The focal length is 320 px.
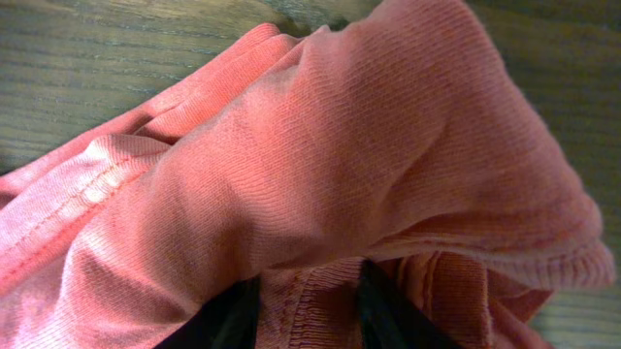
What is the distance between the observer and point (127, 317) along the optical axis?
0.076m

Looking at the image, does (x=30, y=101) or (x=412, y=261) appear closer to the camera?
(x=412, y=261)

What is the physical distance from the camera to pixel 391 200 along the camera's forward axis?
73 millimetres

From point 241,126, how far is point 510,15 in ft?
0.350

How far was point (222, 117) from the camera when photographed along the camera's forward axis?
74 millimetres

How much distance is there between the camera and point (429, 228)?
0.079 meters

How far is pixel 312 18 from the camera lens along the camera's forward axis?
0.365 ft

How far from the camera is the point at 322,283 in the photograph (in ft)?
0.293

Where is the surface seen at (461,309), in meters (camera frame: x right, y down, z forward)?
(0.043, 0.038, 0.087)

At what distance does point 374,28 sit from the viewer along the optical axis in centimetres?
6.2

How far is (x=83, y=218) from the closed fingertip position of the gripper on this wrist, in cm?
7.6

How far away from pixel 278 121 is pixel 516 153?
0.051m

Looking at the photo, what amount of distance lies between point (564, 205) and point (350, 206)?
0.049 m

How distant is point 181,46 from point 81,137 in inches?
1.90

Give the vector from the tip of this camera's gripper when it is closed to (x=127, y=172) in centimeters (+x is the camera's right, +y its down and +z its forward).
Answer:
(-5.6, -3.5, 0.4)

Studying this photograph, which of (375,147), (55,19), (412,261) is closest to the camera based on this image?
(375,147)

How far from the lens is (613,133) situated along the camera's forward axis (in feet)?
0.376

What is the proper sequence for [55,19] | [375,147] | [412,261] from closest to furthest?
[375,147], [412,261], [55,19]

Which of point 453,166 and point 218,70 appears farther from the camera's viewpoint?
point 218,70

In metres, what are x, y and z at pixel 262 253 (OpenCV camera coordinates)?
(-0.011, 0.020, 0.077)

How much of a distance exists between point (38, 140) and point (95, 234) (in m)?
0.064

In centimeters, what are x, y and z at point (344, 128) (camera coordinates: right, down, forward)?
(0.8, -0.9, 6.3)

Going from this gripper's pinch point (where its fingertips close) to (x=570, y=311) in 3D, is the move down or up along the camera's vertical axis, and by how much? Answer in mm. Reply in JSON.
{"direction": "down", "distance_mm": 19}

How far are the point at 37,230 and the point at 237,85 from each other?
0.081 metres

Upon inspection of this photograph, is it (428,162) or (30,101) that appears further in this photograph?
(30,101)

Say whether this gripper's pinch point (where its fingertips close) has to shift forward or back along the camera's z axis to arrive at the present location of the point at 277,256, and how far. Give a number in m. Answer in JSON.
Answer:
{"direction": "back", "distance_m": 0.017}

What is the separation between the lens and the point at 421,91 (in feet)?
0.204
